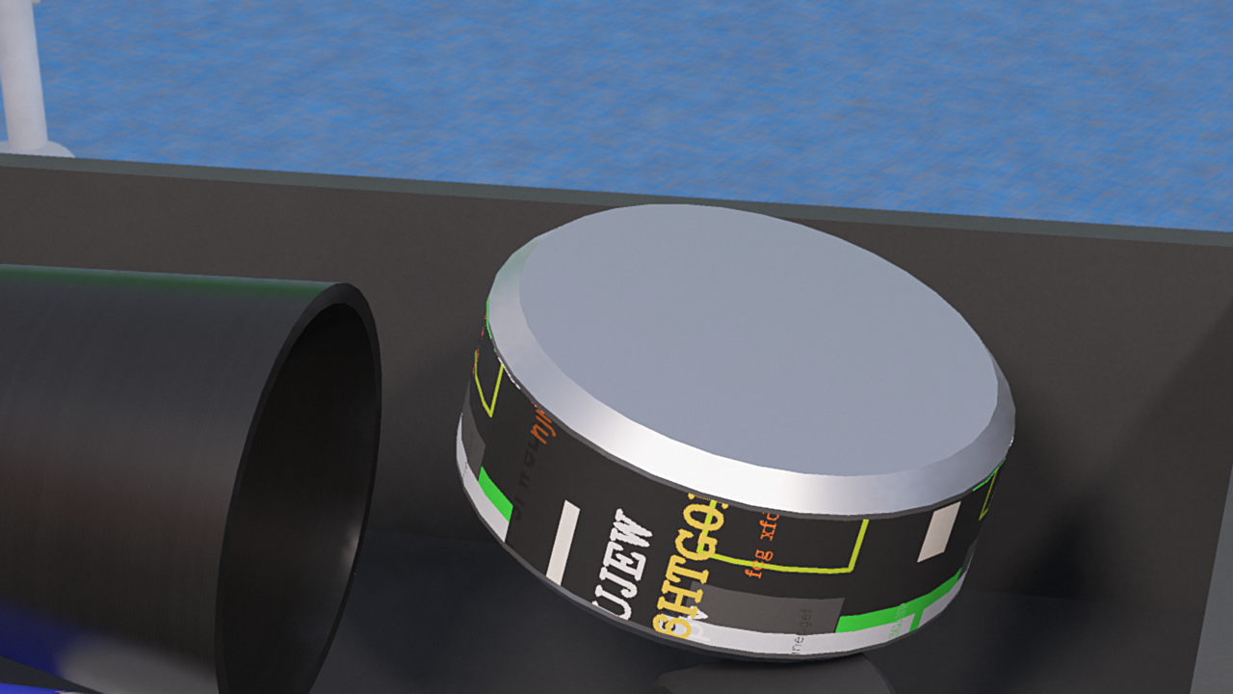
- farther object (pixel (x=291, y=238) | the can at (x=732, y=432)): pixel (x=291, y=238)
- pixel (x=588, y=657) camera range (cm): 52.6
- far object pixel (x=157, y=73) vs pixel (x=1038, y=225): pixel (x=157, y=73)
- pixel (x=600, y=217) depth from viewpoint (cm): 47.5
